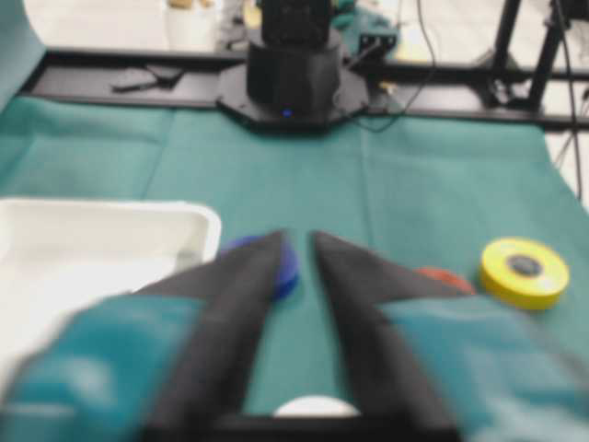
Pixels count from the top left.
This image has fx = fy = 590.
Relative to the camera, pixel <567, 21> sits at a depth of 74.1 cm.
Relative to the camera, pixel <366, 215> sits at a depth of 60.7 cm.
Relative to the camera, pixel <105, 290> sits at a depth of 10.9 cm.
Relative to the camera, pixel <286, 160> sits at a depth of 69.0 cm.
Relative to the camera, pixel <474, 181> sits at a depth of 67.0 cm.
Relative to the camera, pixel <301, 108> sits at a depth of 75.0 cm.
